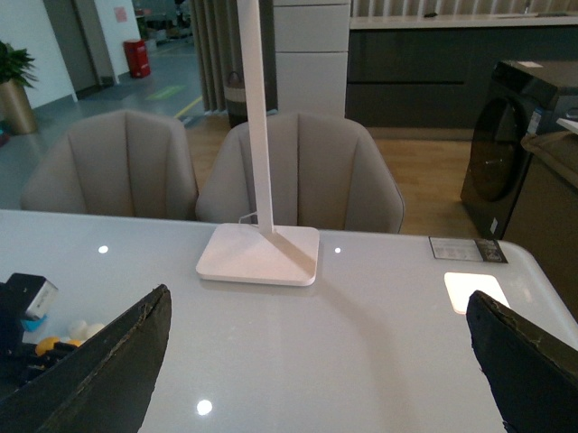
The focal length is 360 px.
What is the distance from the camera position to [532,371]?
0.08 meters

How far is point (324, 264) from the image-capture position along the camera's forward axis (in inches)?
27.96

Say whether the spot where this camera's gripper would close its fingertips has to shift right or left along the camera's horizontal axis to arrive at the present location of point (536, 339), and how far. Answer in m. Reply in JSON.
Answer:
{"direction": "right", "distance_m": 0.045}

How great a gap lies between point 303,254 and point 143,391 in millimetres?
618

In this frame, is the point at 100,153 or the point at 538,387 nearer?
the point at 538,387

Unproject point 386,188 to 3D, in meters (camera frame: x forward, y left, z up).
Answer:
(0.855, -0.232, 0.078)

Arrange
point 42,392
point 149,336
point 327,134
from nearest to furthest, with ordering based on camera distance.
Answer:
point 42,392, point 149,336, point 327,134

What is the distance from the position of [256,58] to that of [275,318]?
425mm

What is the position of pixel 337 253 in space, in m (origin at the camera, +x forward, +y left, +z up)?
(0.746, -0.099, -0.067)

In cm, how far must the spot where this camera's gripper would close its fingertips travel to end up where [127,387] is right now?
5.1

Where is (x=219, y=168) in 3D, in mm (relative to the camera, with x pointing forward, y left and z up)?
(898, 173, 131)

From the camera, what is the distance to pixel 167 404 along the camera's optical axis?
18.38 inches

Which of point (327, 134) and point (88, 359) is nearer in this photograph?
point (88, 359)

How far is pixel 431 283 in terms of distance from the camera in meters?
0.66

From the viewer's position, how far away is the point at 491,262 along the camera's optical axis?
0.70 metres

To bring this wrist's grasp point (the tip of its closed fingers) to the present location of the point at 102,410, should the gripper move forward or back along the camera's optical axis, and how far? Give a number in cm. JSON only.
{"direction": "back", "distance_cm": 3.1}

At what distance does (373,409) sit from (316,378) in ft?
0.28

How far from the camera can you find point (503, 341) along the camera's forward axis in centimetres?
8.4

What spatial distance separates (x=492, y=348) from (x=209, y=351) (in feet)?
1.67

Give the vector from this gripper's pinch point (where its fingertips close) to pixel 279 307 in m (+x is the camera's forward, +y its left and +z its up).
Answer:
(0.516, 0.024, -0.126)

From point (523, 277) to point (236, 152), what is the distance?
26.59 inches

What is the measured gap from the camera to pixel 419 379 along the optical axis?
1.623 ft

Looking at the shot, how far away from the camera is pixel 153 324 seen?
3.41 inches

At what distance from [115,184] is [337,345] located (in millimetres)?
785

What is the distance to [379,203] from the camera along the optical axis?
858 millimetres

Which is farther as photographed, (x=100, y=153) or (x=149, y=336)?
(x=100, y=153)

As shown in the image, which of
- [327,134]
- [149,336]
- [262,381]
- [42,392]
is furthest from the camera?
[327,134]
